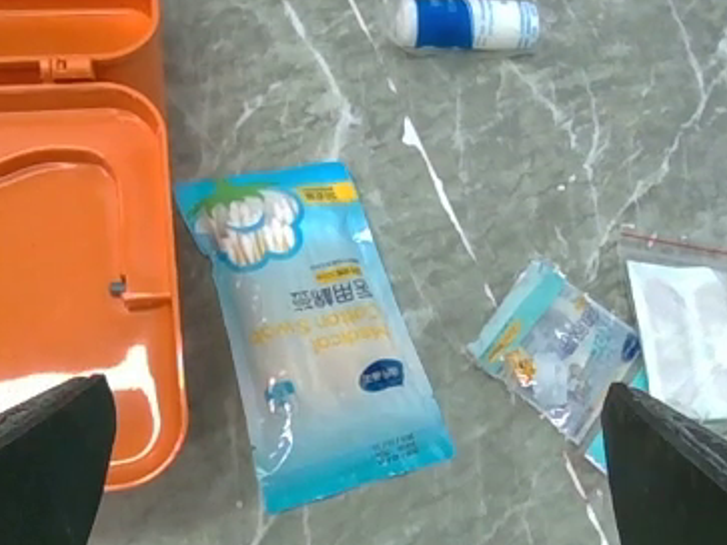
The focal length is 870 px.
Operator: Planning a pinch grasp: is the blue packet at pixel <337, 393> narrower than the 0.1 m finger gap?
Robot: yes
